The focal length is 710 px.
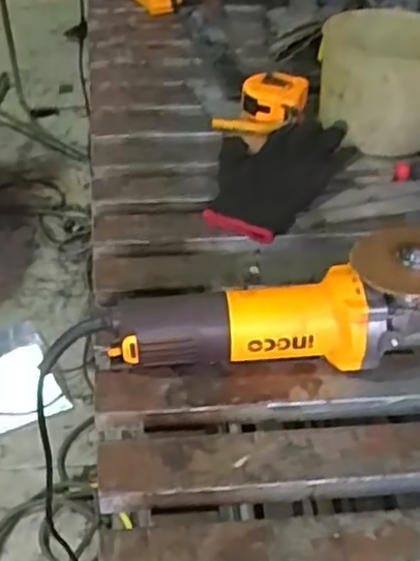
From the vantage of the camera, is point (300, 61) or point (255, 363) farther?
point (300, 61)

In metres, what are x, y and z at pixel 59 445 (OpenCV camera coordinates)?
(-0.345, 0.377, 1.577)

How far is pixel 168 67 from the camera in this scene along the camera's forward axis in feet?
3.554

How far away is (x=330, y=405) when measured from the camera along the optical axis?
56.5 centimetres

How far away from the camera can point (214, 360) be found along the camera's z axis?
0.569m

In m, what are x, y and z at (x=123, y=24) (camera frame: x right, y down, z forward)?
(-0.135, -0.394, 1.144)

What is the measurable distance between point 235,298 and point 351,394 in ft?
0.401

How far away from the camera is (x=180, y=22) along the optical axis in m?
1.185

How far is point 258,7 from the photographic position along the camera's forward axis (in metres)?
1.243

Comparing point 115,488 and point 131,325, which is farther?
point 131,325

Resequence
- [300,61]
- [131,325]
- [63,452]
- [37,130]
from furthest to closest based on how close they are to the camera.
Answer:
[37,130], [63,452], [300,61], [131,325]

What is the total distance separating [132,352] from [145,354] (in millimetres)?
10

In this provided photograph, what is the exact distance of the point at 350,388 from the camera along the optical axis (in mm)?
572

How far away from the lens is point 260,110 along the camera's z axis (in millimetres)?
918

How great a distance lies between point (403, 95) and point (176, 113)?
0.289 metres

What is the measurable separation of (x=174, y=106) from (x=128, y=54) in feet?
0.551

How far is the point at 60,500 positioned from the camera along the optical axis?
57.69 inches

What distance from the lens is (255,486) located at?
0.494 m

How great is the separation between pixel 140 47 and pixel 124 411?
697mm

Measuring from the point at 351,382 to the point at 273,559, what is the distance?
0.587 ft

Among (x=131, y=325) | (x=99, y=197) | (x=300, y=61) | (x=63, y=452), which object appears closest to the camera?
(x=131, y=325)

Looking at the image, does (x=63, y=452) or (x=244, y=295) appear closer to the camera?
(x=244, y=295)

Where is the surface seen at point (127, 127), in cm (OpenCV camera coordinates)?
(-10.3, -18.9, 90.6)
